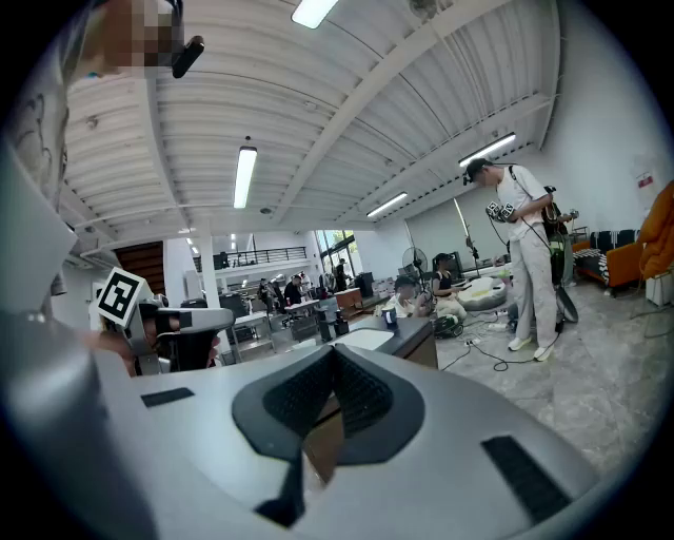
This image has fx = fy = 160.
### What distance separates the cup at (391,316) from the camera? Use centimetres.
82.6 cm

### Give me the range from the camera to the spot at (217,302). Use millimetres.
2567 mm

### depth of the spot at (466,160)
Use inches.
79.3 in

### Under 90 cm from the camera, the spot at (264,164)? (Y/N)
N

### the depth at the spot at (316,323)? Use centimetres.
367.4 cm

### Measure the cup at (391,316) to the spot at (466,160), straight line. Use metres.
3.108 m

